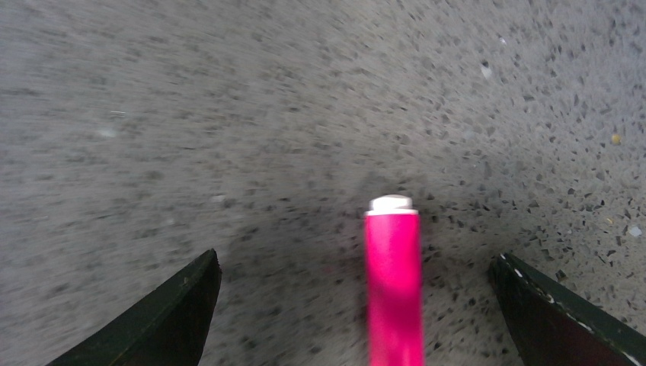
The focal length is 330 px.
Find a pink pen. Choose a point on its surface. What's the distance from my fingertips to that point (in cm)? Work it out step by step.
Where the fingertips would meet: pixel (350, 265), depth ≈ 10.0 cm
Pink pen: pixel (393, 252), depth ≈ 9.5 cm
Forward = object depth − fingertip depth = 9.5 − 10.0 = -0.5 cm
Right of the fingertips ≈ 1.2 cm
Down from the fingertips ≈ -0.5 cm
Total distance = √(forward² + right² + down²) = √((-0.5)² + 1.2² + (-0.5)²) = 1.4 cm
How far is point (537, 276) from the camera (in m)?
0.086
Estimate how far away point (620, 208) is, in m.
0.105
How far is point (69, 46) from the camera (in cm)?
12.6
